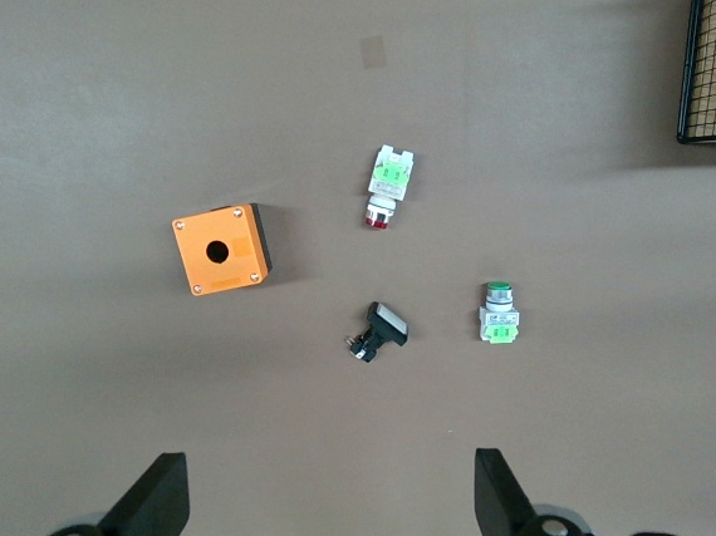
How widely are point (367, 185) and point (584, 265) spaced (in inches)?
10.20

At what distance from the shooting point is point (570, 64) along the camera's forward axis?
49.8 centimetres

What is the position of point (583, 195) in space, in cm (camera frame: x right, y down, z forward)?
(24.5, -7.9, 52.4)

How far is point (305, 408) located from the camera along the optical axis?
1.880 ft

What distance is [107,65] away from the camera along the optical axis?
19.60 inches

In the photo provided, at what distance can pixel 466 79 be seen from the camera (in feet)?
1.644

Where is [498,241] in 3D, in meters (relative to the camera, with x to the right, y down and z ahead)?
(0.155, -0.029, 0.534)

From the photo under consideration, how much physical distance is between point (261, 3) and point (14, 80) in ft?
0.867

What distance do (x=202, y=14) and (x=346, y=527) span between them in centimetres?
60.9

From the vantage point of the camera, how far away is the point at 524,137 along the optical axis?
513 millimetres

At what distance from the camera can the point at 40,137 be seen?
20.13 inches

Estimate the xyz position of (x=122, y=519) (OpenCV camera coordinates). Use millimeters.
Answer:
(-56, 60, 114)

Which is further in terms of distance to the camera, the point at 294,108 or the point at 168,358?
the point at 168,358

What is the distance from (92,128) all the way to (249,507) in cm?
47.4

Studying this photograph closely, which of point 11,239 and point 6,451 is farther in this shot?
point 6,451

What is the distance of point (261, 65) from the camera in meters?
0.498

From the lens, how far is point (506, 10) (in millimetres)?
488

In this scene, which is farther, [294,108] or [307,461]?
[307,461]

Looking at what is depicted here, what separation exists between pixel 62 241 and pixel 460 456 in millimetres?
520

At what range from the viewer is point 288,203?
52.6 centimetres

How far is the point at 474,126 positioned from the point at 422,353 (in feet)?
0.842
